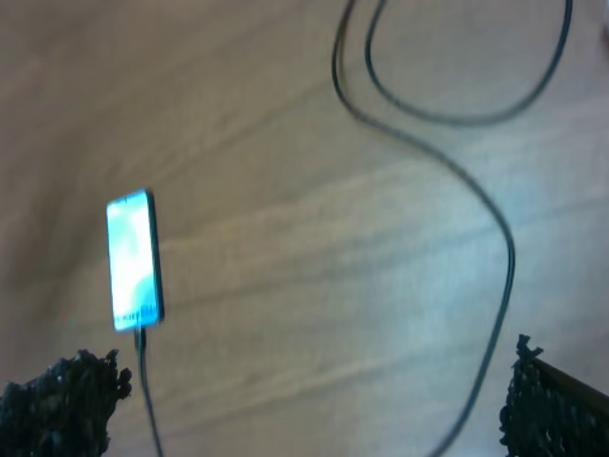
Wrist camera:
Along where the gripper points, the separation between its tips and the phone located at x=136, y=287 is 0.34 m.
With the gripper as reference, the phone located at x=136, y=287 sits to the left.
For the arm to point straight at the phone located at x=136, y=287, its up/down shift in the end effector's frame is 0.19 m down.
